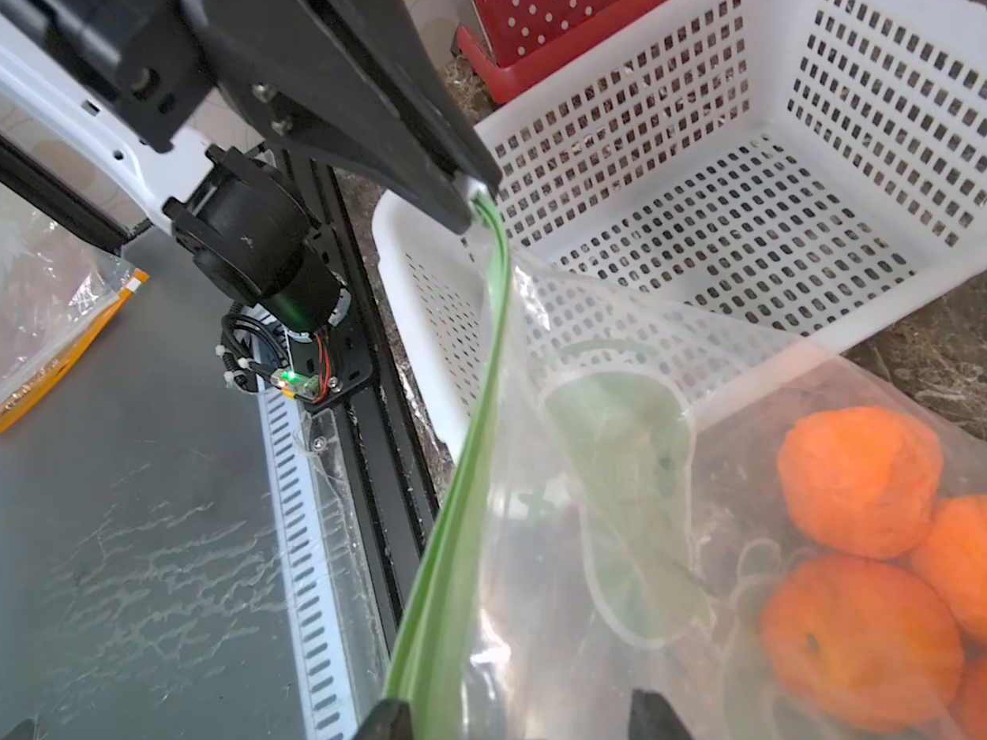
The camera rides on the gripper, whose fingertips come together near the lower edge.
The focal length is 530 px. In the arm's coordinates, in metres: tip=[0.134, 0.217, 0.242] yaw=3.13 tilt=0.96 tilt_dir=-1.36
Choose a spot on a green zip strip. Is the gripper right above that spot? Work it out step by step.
Green zip strip: at (428, 664)
Where the gripper would land: (647, 713)
Offset right in the picture ≈ -0.017 m
Offset up in the picture ≈ 0.009 m
Picture right, in the arm's axes = (cos(yaw), sin(yaw)) = (cos(3.13), sin(3.13)) = (-1.000, 0.012)
Picture up, in the arm's axes = (-sin(yaw), cos(yaw)) = (-0.012, -1.000)
Move = offset right × picture right + offset up × picture up = -0.017 × (-1.000, 0.012) + 0.009 × (-0.012, -1.000) = (0.017, -0.009) m
Goal = tip + move = (0.134, 0.217) + (0.017, -0.009) = (0.151, 0.208) m
Length of the move = √(0.017² + (-0.009)²) = 0.019 m
Lined up (within 0.02 m)? 0.019 < 0.02, so yes
